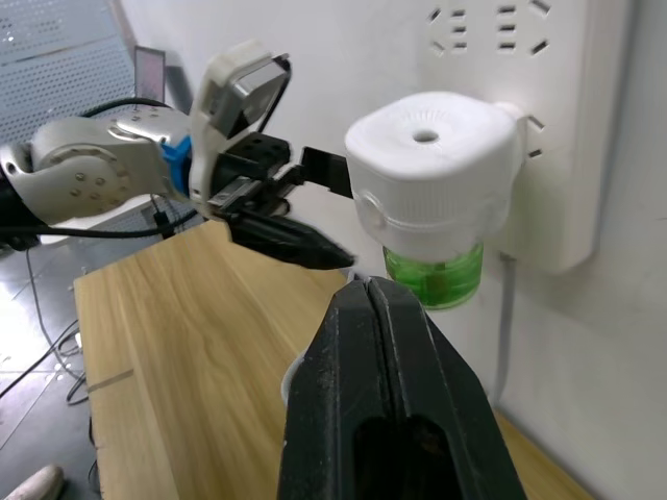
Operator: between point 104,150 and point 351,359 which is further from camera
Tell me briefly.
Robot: Point 104,150 lies farther out.
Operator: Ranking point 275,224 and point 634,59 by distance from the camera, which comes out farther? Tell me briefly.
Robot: Point 275,224 is farther.
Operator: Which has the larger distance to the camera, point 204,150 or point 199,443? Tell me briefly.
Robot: Point 199,443 lies farther out.
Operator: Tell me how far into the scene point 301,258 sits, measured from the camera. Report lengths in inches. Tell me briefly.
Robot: It's roughly 8.8 in from the lens.
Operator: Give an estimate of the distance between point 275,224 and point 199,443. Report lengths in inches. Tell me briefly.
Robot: Approximately 12.0 in.
